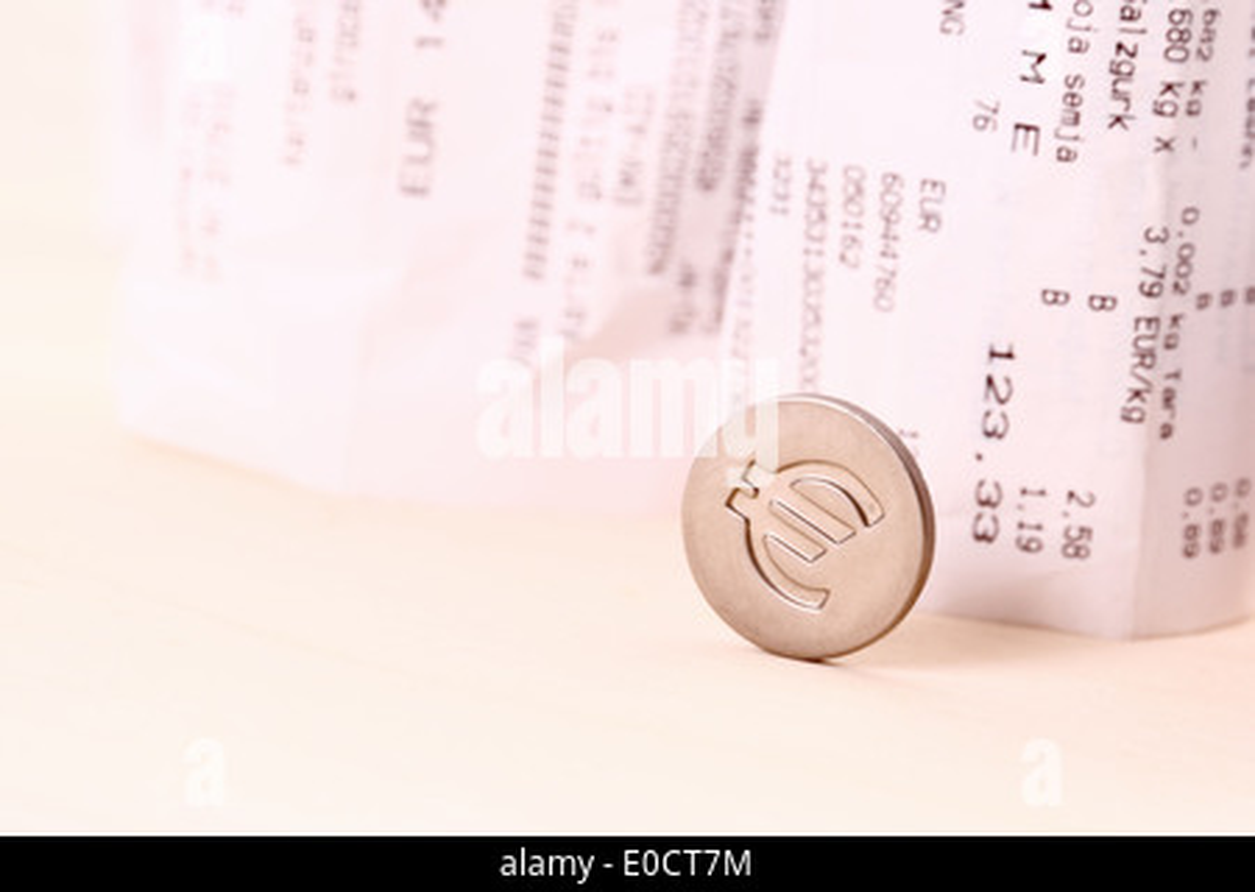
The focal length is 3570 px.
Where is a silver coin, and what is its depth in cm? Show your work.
Position in the image: (807, 528)
Endpoints: (759, 405), (860, 648)
Size in pixels = sqrt((860 - 759)^2 + (648 - 405)^2) = 263 px
Actual size: about 2.3 cm
Distance = focal length * actual size / size in pixels = 3570 * 2.3 / 263 = 31.2 cm
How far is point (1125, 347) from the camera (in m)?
0.316
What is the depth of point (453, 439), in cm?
35.9
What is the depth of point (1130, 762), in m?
0.288
